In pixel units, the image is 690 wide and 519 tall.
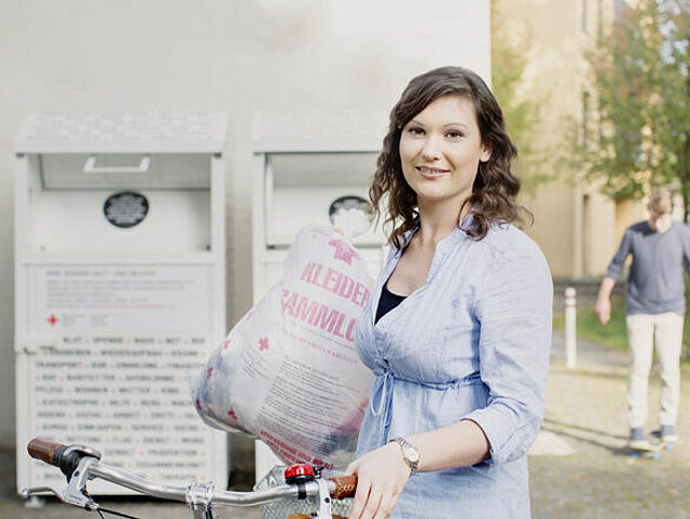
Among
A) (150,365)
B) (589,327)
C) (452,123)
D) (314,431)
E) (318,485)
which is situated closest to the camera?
(318,485)

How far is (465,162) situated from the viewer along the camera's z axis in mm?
1505

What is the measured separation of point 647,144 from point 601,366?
9.47 metres

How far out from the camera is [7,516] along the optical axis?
437 centimetres

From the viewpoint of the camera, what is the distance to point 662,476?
5.29 meters

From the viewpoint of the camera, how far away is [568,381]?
9.59 metres

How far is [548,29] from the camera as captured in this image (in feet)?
84.4

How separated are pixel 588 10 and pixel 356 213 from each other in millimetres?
25188

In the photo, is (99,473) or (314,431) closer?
(99,473)

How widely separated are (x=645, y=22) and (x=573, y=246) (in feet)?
29.1

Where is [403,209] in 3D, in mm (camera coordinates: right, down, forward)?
(117, -98, 1789)

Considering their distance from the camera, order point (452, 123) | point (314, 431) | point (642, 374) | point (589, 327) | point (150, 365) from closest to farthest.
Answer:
point (452, 123)
point (314, 431)
point (150, 365)
point (642, 374)
point (589, 327)

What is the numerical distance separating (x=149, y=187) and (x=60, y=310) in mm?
758

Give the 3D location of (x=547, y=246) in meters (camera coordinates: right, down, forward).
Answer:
(5.80, -0.37, 25.86)

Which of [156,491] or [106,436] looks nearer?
[156,491]

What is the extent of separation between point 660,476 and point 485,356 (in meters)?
4.42

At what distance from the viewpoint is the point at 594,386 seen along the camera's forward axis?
30.3 ft

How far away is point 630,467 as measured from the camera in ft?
18.2

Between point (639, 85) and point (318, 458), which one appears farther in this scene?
point (639, 85)

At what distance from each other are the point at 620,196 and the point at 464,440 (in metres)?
18.4

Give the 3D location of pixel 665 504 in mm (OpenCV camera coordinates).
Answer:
(1677, 1280, 4715)

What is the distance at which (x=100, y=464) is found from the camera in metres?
1.30

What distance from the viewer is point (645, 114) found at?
17281 mm
